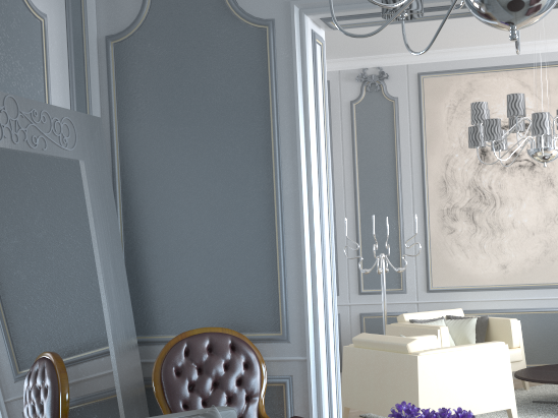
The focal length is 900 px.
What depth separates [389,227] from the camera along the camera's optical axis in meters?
7.60

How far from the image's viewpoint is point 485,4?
2.08 metres

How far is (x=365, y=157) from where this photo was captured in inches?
302

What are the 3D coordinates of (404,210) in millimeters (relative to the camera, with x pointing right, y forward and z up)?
(1059, 7559, -7)

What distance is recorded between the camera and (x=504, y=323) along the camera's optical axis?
6666 millimetres

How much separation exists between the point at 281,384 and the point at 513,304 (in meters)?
3.75

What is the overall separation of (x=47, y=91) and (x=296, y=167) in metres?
1.09

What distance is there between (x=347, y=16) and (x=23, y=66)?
139 centimetres

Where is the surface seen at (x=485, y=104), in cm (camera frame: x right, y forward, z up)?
(134, 583, 68)

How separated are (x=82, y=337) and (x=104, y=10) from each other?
1.56m

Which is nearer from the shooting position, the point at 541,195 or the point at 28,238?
the point at 28,238

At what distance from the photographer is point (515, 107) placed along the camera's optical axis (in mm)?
5528

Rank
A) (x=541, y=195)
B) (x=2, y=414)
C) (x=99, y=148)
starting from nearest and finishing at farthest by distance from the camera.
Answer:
1. (x=2, y=414)
2. (x=99, y=148)
3. (x=541, y=195)

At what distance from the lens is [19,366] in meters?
3.32

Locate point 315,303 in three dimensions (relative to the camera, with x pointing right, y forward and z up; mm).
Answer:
(161, 4018, -423)

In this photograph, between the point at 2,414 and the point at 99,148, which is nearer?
the point at 2,414

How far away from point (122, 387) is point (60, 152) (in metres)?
1.04

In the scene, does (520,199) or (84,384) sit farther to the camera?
(520,199)

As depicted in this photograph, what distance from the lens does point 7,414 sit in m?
3.20

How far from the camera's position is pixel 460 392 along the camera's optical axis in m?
4.96

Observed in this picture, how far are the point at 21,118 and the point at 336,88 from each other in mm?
4459

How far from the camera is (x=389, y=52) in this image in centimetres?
749

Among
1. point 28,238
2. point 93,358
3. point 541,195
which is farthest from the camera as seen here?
point 541,195
